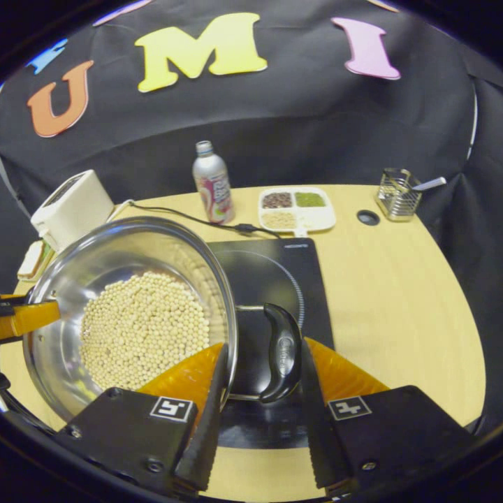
gripper opening for the bottle at <213, 183>: 7 centimetres
direct distance the bottle at <213, 183>–the induction cooktop at <274, 279>: 23 centimetres
nearer to lens (the bottle at <213, 183> / the induction cooktop at <274, 279>): The induction cooktop
